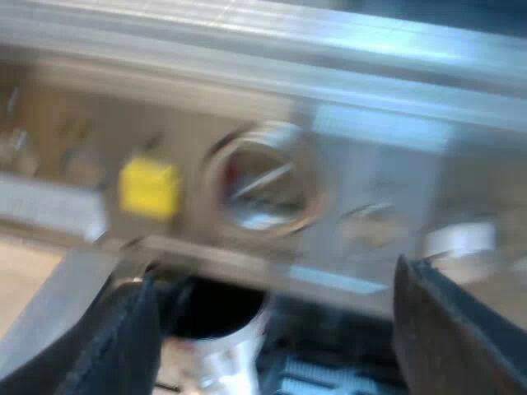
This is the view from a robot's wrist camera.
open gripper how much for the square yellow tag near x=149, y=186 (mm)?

Probably around 27 mm.

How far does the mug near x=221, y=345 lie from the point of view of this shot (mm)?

Roughly 310 mm from the viewpoint.

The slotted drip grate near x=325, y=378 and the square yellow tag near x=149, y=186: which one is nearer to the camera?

Should be the square yellow tag.

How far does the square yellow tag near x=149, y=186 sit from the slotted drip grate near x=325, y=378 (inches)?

Approximately 10.5 in.

